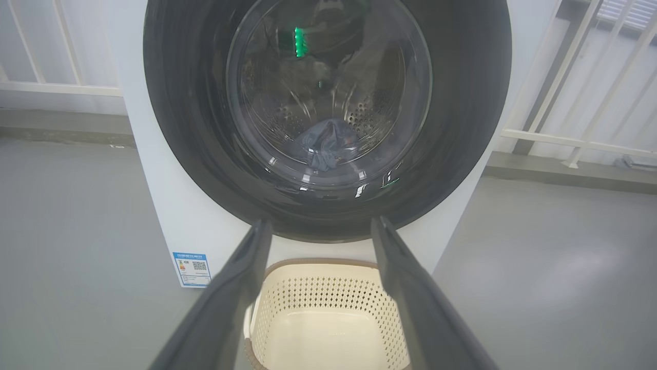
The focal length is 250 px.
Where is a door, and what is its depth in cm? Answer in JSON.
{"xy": [461, 129], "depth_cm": 36.2}
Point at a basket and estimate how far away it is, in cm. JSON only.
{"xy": [329, 300], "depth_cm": 58.0}
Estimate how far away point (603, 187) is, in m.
1.470
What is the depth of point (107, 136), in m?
1.093
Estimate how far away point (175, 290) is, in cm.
58.5
